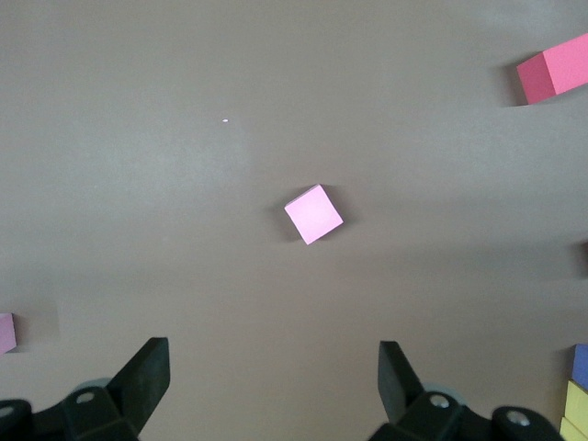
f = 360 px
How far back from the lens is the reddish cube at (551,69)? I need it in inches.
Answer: 18.1 inches.
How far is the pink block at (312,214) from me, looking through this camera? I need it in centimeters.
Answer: 49.6 centimeters.
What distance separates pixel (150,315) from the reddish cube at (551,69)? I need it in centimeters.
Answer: 68.8 centimeters.
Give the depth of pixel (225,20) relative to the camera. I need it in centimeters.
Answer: 52.5 centimeters.
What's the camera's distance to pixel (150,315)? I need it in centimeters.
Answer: 58.9 centimeters.
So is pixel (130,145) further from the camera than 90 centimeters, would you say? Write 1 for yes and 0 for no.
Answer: 0
